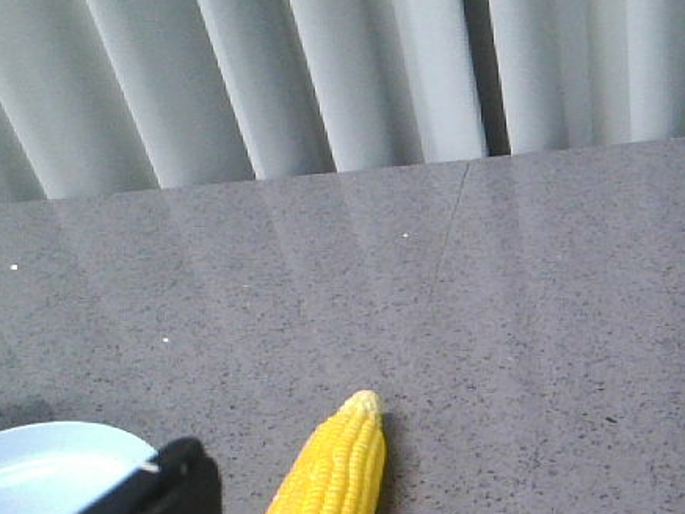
Before grasping the plate near [25, 478], should you move the gripper right?
Answer:
no
How far should I advance the hand so its fingertips are level with the plate near [25, 478], in m?
Answer:
0.277 m
